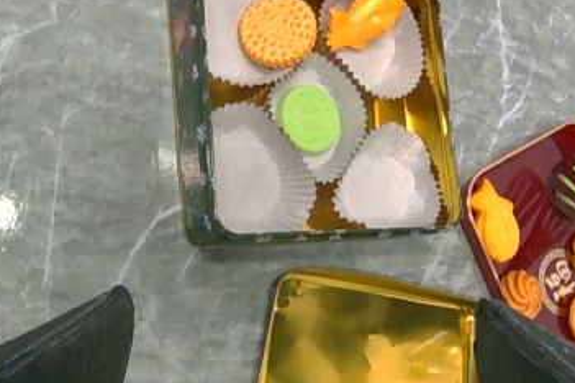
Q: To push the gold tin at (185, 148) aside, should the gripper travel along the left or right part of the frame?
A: Left.
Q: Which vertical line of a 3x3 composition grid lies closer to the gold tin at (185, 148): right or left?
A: Left.
